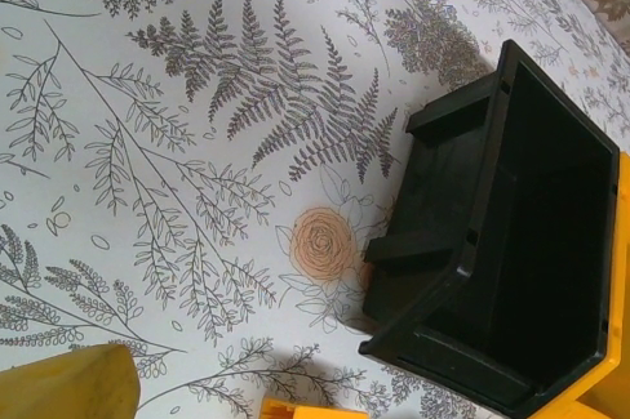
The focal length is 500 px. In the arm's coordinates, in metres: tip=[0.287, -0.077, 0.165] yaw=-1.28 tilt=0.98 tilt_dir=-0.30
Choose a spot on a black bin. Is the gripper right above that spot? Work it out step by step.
Black bin: pixel (527, 231)
Where the gripper would land: (152, 353)
Error right in the picture ≈ 0.232 m
Error up in the picture ≈ 0.075 m
Picture right, in the arm's axes = (cos(yaw), sin(yaw)) = (cos(-1.28), sin(-1.28)) = (0.287, -0.958)
Picture up, in the arm's axes = (-sin(yaw), cos(yaw)) = (0.958, 0.287)
Move = error right × picture right + error up × picture up = 0.232 × (0.287, -0.958) + 0.075 × (0.958, 0.287) = (0.138, -0.201) m
Target = tip + move = (0.287, -0.077) + (0.138, -0.201) = (0.425, -0.278) m
Distance to move = √(0.138² + (-0.201)²) = 0.244 m
Lined up (within 0.02 m)? 0.244 ≥ 0.02, so no
